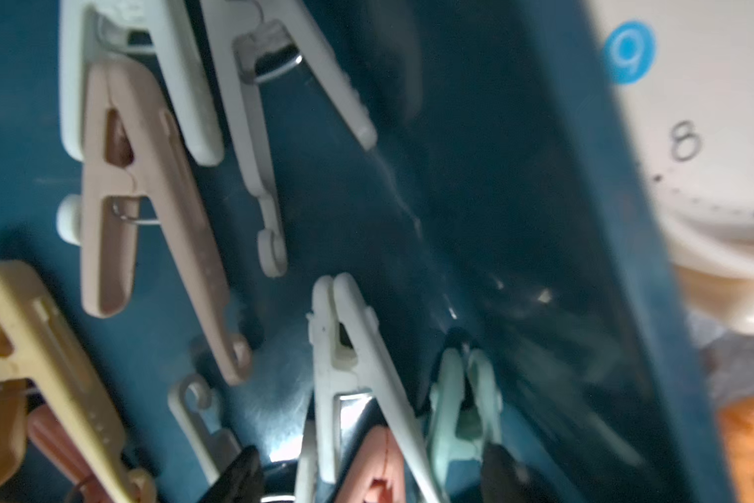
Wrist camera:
Looking through the gripper camera, what's the vertical distance between the gripper's aim line and the salmon-pink clothespin at x=371, y=500 in inches?

0.6 in down.

Give me the side offset to the white clock at x=724, y=138, measured from the fingertips.
[1] 2.8 in left
[2] 2.8 in right

[2]

Please report the distance between the lens and the salmon-pink clothespin at x=371, y=500.
[1] 0.9 in
[2] 1.9 in
[3] 0.5 in
[4] 4.0 in

[4]

Ignoring left-right and up-down, how far ahead of the fingers along the gripper's pointing direction is the white clock at x=724, y=138 in inches?

0.4 in.

